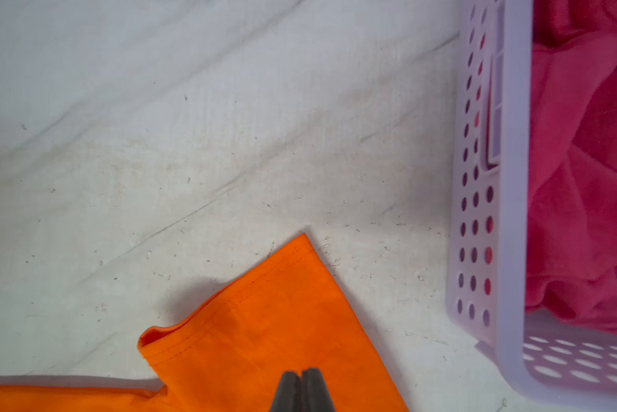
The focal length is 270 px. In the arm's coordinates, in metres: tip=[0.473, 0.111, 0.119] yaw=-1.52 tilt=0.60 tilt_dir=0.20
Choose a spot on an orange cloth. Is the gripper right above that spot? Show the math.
Orange cloth: pixel (280, 322)
Going straight down, the gripper lands at: (314, 326)
Gap right in the picture ≈ -0.025 m
Gap up in the picture ≈ 0.002 m
Picture right, in the arm's axes = (cos(yaw), sin(yaw)) = (cos(-1.52), sin(-1.52)) = (0.051, -0.999)
Picture up, in the arm's axes = (-sin(yaw), cos(yaw)) = (0.999, 0.051)
Move = gap right * picture right + gap up * picture up = -0.025 * (0.051, -0.999) + 0.002 * (0.999, 0.051) = (0.001, 0.025) m
Goal = tip + move = (0.473, 0.111) + (0.001, 0.025) = (0.474, 0.136) m
Distance to move = sqrt(0.001^2 + 0.025^2) = 0.025 m
Lined up (within 0.02 m)? 0.025 >= 0.02, so no
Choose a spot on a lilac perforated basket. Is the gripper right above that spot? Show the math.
Lilac perforated basket: pixel (563, 364)
Going straight down, the gripper lands at: (314, 326)
Gap right in the picture ≈ 0.119 m
Gap up in the picture ≈ -0.002 m
Picture right, in the arm's axes = (cos(yaw), sin(yaw)) = (cos(-1.52), sin(-1.52)) = (0.051, -0.999)
Picture up, in the arm's axes = (-sin(yaw), cos(yaw)) = (0.999, 0.051)
Move = gap right * picture right + gap up * picture up = 0.119 * (0.051, -0.999) + (-0.002) * (0.999, 0.051) = (0.004, -0.119) m
Goal = tip + move = (0.473, 0.111) + (0.004, -0.119) = (0.477, -0.008) m
Distance to move = sqrt(0.004^2 + (-0.119)^2) = 0.119 m
Lined up (within 0.02 m)? 0.119 >= 0.02, so no
